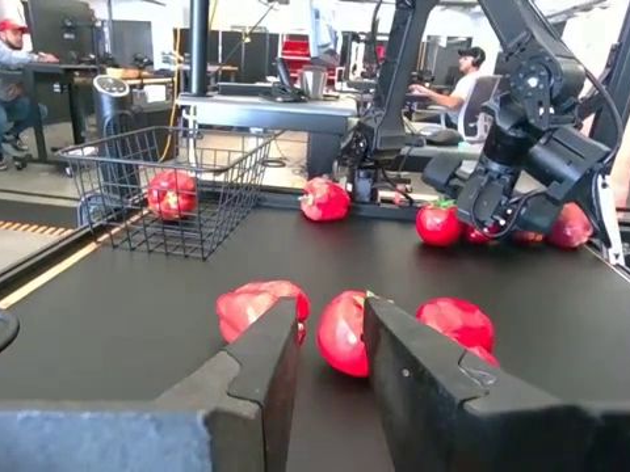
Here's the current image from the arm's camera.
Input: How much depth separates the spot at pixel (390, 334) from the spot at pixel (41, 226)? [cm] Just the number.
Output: 275.1
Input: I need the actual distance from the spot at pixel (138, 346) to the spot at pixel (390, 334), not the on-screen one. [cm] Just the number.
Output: 33.9
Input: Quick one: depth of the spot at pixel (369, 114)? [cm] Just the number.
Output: 69.2
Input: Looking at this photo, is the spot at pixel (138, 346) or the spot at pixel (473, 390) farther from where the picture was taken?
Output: spot at pixel (138, 346)
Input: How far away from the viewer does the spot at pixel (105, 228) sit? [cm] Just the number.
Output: 59.6
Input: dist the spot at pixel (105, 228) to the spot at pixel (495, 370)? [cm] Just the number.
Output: 62.3
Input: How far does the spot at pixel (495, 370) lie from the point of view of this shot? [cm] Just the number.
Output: 6.9
